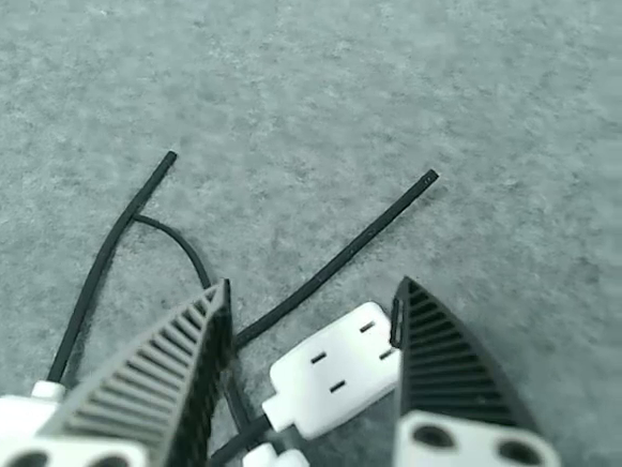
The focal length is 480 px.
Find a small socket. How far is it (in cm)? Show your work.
Position in the image: (339, 372)
Opposite edges: (308, 337), (355, 413)
Size in pixels = sqrt((355 - 308)^2 + (413 - 337)^2) = 89 px
Real size: about 3.1 cm
Distance = focal length * real size / size in pixels = 480 * 3.1 / 89 = 16.7 cm
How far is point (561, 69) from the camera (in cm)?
28.1
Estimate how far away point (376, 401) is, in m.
0.187
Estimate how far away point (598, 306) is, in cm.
20.1
